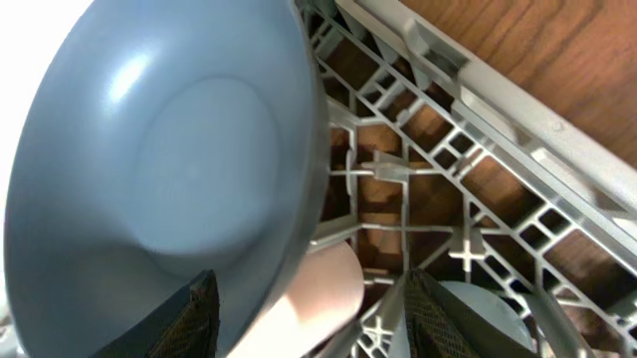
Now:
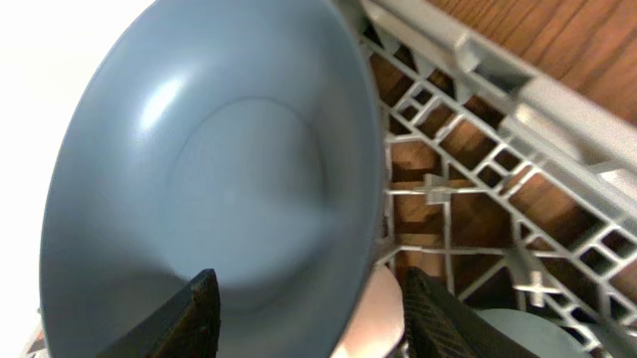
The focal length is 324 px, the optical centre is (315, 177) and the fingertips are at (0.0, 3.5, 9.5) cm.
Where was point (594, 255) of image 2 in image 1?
[532, 231]
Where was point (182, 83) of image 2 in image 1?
[149, 60]
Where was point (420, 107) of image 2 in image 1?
[383, 91]
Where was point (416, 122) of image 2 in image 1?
[380, 106]
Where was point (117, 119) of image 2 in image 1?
[84, 95]
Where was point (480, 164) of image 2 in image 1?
[436, 147]
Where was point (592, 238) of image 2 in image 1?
[532, 216]
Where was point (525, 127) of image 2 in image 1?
[470, 111]
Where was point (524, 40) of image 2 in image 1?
[483, 29]
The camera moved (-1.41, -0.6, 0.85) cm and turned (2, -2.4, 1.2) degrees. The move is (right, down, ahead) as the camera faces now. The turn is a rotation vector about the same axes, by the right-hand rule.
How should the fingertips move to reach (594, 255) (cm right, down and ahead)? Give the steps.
In image 1: (532, 231)
Lens distortion: small
With the camera's turn undone = (532, 231) rotated by (-2, 2.4, -1.2) degrees = (555, 240)
Shift in x = 555 - 594 = -39 px
Pixels from centre = 555 - 315 = 240 px
Depth = (focal length * move right - pixels from centre * move ahead) / shift = (324 * (-1.41) - 240 * 0.85) / (-39) = (-456.84 - 204) / (-39) = -660.84 / (-39) = 16.9 cm
Right of the camera: about 14.8 cm
Down from the camera: about 4.1 cm
Offset = (right, down, depth) - fingertips = (14.8, 4.1, 16.9) - (0.0, 3.5, 9.5) = (14.8, 0.6, 7.4) cm
Between the fingers? no
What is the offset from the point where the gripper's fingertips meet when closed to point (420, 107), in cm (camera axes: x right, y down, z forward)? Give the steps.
In image 1: (383, 91)
Lens distortion: small
With the camera's turn undone = (383, 91) rotated by (-2, 2.4, -1.2) degrees = (395, 101)
Shift in x = 395 - 420 = -25 px
Pixels from centre = 395 - 315 = 80 px
Depth = (focal length * move right - pixels from centre * move ahead) / shift = (324 * (-1.41) - 80 * 0.85) / (-25) = (-456.84 - 68) / (-25) = -524.84 / (-25) = 21.0 cm
Right of the camera = (x - centre x) * depth / focal length = (420 - 315) * 21.0 / 324 = 6.8 cm
Down from the camera = (y - centre y) * depth / focal length = (107 - 177) * 21.0 / 324 = -4.5 cm
Offset = (right, down, depth) - fingertips = (6.8, -4.5, 21.0) - (0.0, 3.5, 9.5) = (6.8, -8.0, 11.5) cm
Between the fingers? no
